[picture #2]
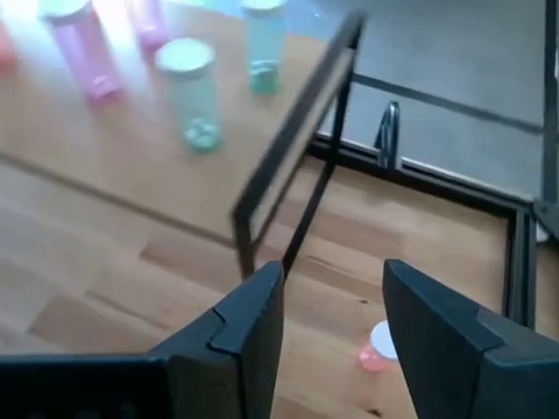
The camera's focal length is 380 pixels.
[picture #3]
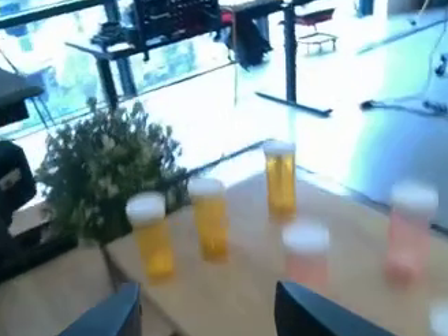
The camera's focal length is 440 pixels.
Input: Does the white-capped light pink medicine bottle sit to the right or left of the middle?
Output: right
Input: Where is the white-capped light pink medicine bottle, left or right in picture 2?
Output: left
